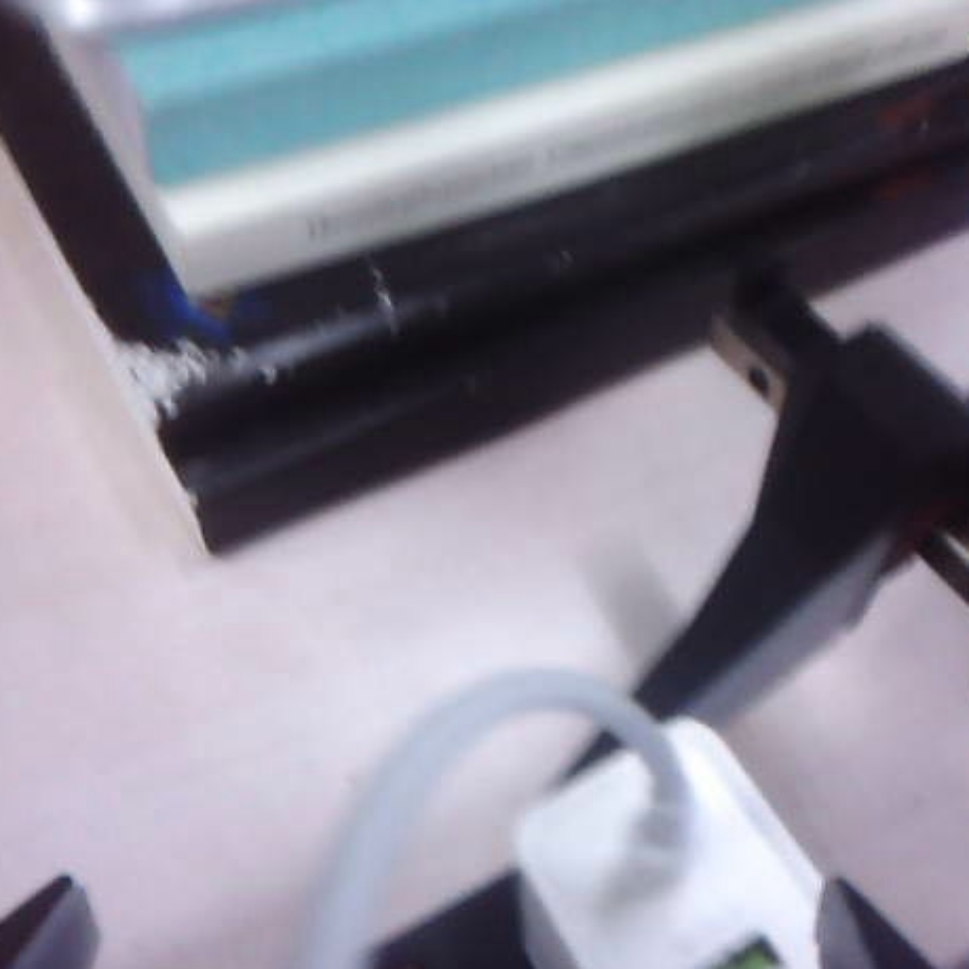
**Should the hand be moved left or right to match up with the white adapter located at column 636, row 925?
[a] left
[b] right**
[b] right

